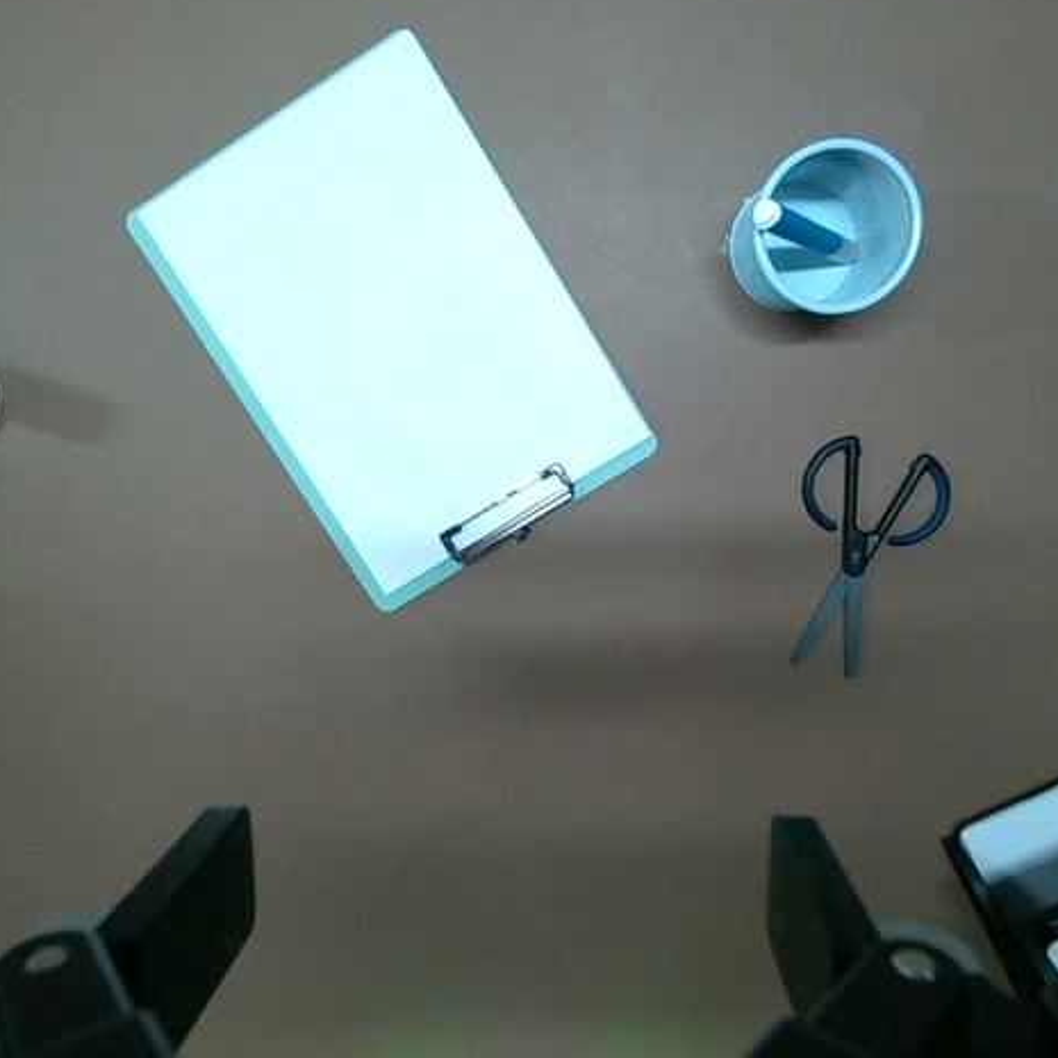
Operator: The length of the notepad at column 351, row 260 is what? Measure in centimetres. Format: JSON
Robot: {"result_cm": 31}
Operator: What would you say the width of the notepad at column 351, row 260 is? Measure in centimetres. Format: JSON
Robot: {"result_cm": 22}
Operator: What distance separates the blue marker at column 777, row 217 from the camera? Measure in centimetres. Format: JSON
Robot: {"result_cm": 45}
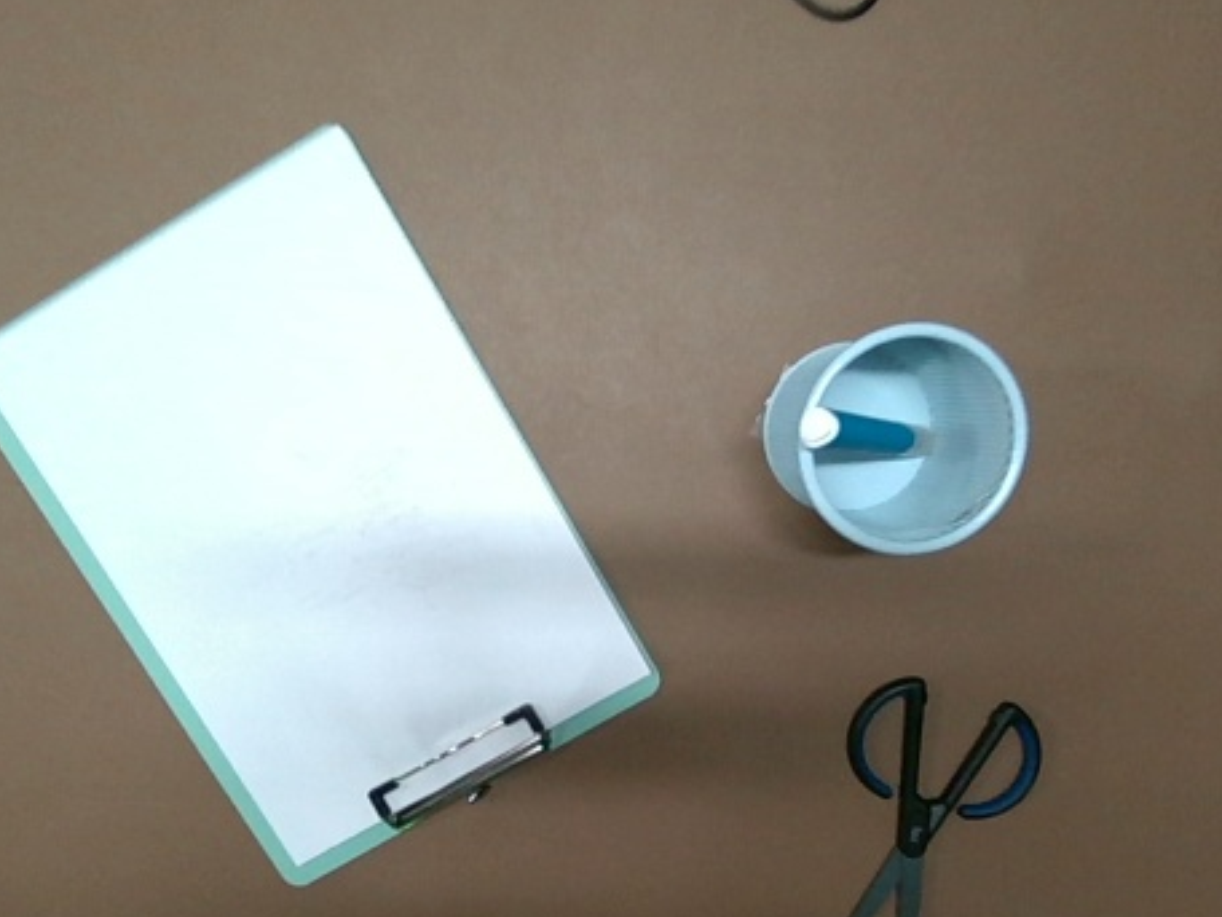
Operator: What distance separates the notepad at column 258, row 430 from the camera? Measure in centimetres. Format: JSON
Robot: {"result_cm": 50}
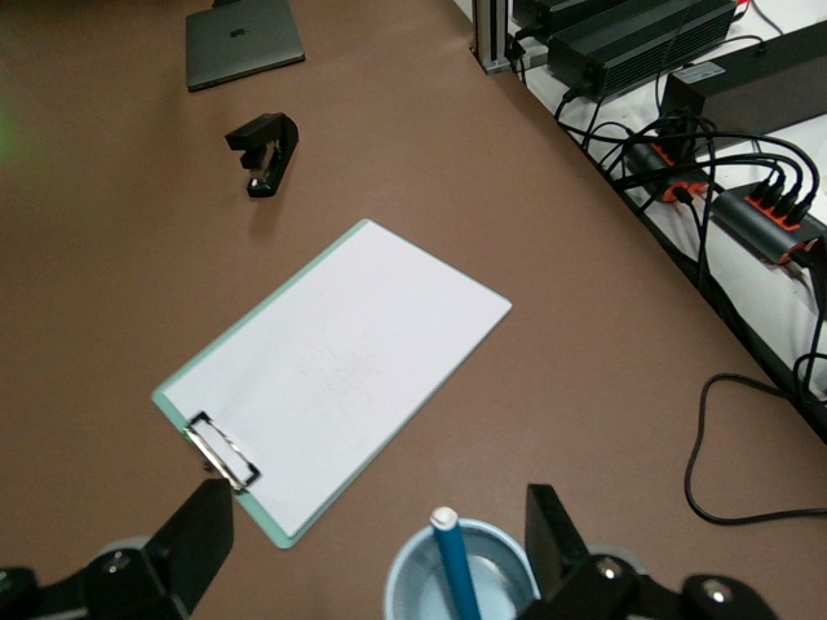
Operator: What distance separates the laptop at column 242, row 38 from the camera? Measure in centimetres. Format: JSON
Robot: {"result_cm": 94}
